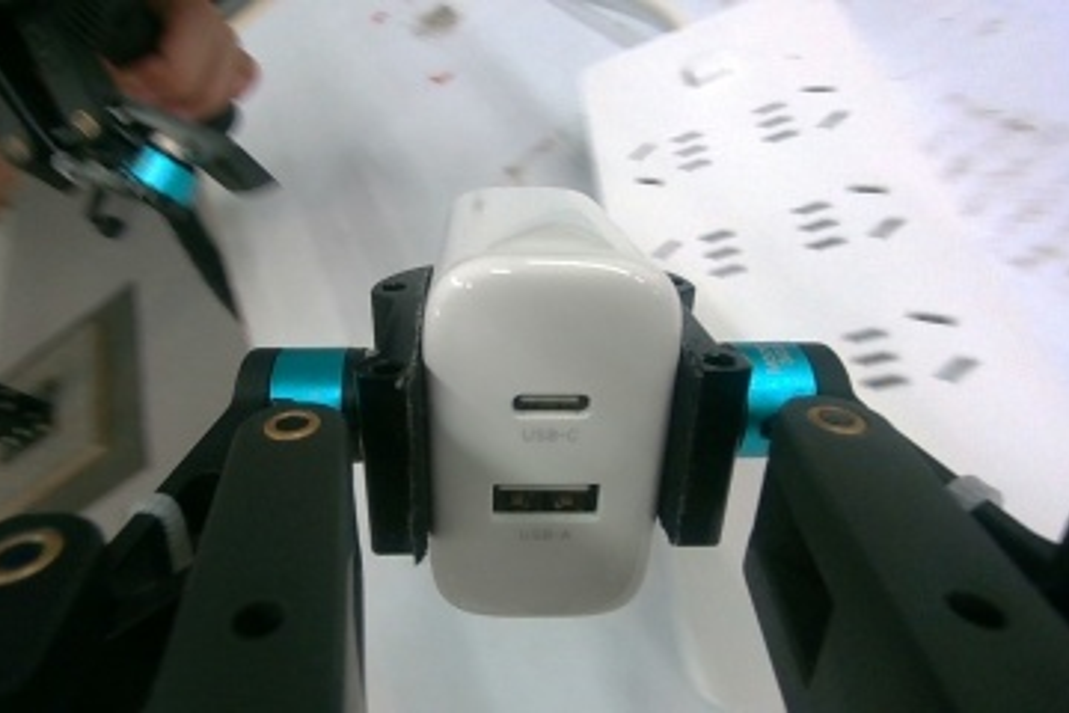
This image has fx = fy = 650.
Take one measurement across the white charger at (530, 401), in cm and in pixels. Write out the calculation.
Real size: about 3.2 cm
Opposite edges: (429, 401), (669, 401)
Size in the image = 669 - 429 = 240 px
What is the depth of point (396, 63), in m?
0.361
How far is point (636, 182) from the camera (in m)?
0.207
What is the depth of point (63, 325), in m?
2.111
